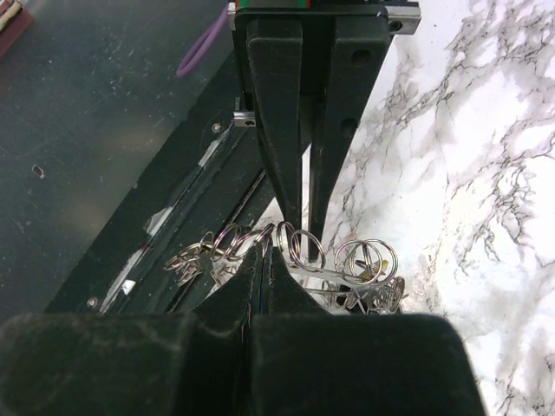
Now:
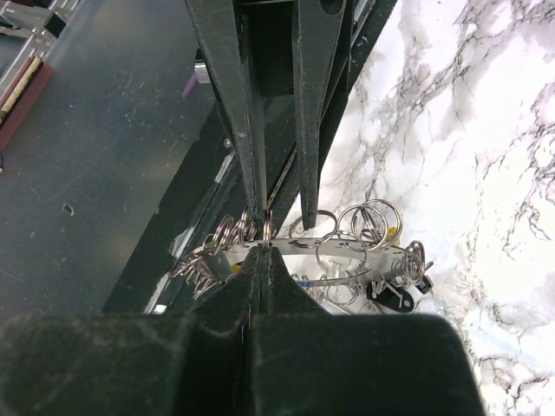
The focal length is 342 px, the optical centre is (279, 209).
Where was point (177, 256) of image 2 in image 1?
[152, 234]
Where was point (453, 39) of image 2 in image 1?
[443, 63]
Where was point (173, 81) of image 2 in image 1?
[165, 54]
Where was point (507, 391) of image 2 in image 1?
hidden
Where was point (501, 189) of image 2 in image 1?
[465, 210]
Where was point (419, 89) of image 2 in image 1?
[406, 106]
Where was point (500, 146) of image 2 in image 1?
[470, 170]
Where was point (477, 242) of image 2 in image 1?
[438, 255]
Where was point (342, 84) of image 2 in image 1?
moved
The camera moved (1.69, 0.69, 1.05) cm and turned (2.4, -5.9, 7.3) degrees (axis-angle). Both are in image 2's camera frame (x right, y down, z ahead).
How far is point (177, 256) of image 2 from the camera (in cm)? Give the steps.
Match in image 1: (152, 234)
Lens distortion: small
Without the rotation = (152, 234) rotated by (-2.4, 5.9, -7.3) degrees = (195, 261)
Parallax in x = 195 - 177 = 18 px
Pixels from centre = 195 - 279 = -84 px
Depth = (focal length * move right - pixels from centre * move ahead) / parallax = (342 * 1.69 - (-84) * 1.05) / 18 = (577.98 - (-88.2)) / 18 = 666.18 / 18 = 37.0 cm
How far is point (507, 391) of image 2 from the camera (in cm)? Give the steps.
Match in image 1: hidden, so can't triangulate
Depth: about 25.5 cm
